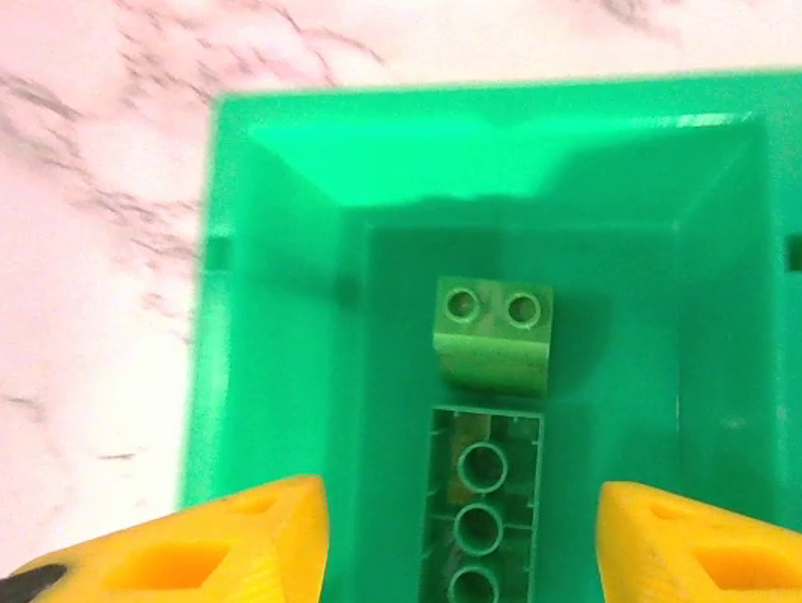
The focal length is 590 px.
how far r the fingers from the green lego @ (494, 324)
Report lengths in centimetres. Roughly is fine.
7
